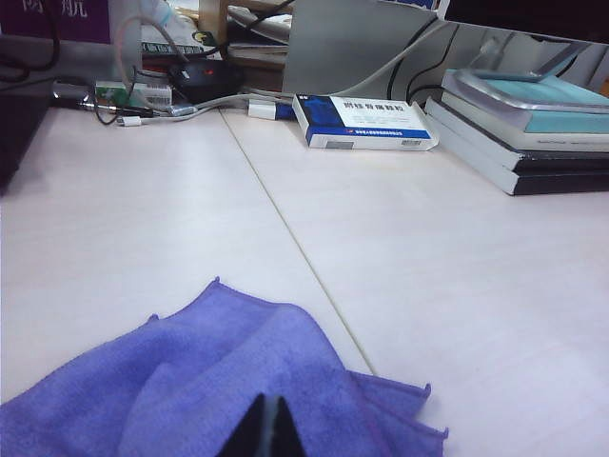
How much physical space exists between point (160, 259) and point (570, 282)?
0.38 metres

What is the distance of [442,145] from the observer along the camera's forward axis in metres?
0.67

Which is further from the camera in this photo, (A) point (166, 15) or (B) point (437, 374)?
(A) point (166, 15)

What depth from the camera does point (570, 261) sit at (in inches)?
18.11

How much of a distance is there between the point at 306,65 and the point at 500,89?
279 mm

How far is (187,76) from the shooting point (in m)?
0.58

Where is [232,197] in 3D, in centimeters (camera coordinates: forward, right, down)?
(43.7, -8.1, -3.3)

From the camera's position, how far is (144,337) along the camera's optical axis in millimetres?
250

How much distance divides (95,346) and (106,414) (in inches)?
2.23

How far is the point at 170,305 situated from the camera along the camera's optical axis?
307 mm

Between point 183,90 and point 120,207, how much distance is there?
0.25 meters

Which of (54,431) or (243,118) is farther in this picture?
(243,118)

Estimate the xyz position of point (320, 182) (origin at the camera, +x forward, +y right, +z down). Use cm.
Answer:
(49.9, 0.9, -5.5)

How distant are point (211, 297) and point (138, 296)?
5.1cm

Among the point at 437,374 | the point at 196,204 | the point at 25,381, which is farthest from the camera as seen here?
the point at 196,204

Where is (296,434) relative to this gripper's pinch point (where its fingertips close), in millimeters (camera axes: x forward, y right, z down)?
(106, 2, 57)

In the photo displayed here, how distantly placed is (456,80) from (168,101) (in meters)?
0.41

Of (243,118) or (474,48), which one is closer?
(243,118)

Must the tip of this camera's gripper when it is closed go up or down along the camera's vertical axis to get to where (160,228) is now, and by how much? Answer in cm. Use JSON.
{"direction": "up", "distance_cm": 3.9}

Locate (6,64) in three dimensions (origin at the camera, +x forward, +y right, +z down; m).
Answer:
(0.480, -0.342, -0.184)

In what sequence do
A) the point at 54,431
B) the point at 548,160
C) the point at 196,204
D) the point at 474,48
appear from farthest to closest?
the point at 474,48, the point at 548,160, the point at 196,204, the point at 54,431

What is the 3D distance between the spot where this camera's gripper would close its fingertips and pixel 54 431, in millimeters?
173

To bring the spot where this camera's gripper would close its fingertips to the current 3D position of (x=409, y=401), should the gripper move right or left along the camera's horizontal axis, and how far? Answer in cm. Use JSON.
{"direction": "right", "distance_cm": 6.7}

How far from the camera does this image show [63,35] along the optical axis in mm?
499

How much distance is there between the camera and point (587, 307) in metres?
0.40

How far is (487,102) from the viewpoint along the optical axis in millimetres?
596

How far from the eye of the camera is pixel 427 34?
0.66 meters
